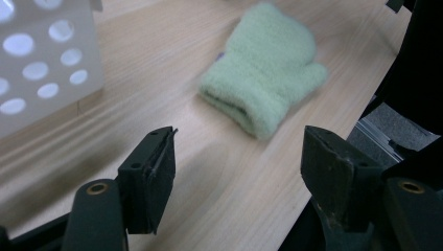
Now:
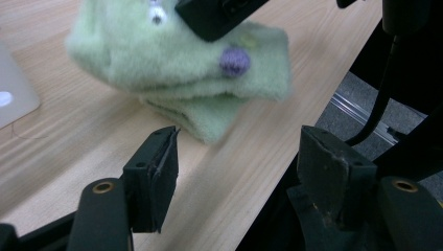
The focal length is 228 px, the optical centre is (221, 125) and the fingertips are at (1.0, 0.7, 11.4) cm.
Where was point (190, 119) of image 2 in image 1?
[249, 114]
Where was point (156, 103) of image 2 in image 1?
[214, 94]
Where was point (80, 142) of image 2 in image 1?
[140, 126]
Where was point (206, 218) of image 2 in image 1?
[256, 209]
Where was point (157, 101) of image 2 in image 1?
[216, 93]
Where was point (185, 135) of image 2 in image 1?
[236, 129]
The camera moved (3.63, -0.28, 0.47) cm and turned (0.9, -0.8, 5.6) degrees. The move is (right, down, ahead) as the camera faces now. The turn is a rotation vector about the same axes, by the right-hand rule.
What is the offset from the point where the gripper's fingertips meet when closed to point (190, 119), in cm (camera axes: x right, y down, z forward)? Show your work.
In image 1: (249, 114)
Lens distortion: small
Corrected for the turn = (249, 114) rotated by (-0.9, 0.8, -5.6) degrees = (251, 115)
Disparity in x = 251 - 190 = 61 px
Pixels from centre = 251 - 221 = 30 px
Depth = (focal length · move right - pixels from centre · move ahead) / disparity = (228 · 3.63 - 30 · 0.47) / 61 = (827.64 - 14.1) / 61 = 813.54 / 61 = 13.3 cm
Right of the camera = (x - centre x) · depth / focal length = (190 - 221) · 13.3 / 228 = -1.8 cm
Down from the camera = (y - centre y) · depth / focal length = (119 - 125) · 13.3 / 228 = -0.4 cm
Offset = (right, down, depth) - fingertips = (-1.8, -0.4, 13.3) - (1.0, 0.7, 11.4) = (-2.8, -1.1, 1.9) cm
Would the fingertips close on that exact spot? no
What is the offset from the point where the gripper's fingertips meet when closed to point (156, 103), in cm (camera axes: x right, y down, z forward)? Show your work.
In image 1: (214, 94)
Lens distortion: small
Corrected for the turn = (214, 94) rotated by (-0.9, 0.8, -5.6) degrees = (214, 98)
Disparity in x = 214 - 156 = 58 px
Pixels from centre = 214 - 221 = -7 px
Depth = (focal length · move right - pixels from centre · move ahead) / disparity = (228 · 3.63 - (-7) · 0.47) / 58 = (827.64 - (-3.29)) / 58 = 830.93 / 58 = 14.3 cm
Right of the camera = (x - centre x) · depth / focal length = (156 - 221) · 14.3 / 228 = -4.1 cm
Down from the camera = (y - centre y) · depth / focal length = (103 - 125) · 14.3 / 228 = -1.4 cm
Offset = (right, down, depth) - fingertips = (-4.1, -1.4, 14.3) - (1.0, 0.7, 11.4) = (-5.1, -2.1, 2.9) cm
Would the fingertips close on that exact spot? no
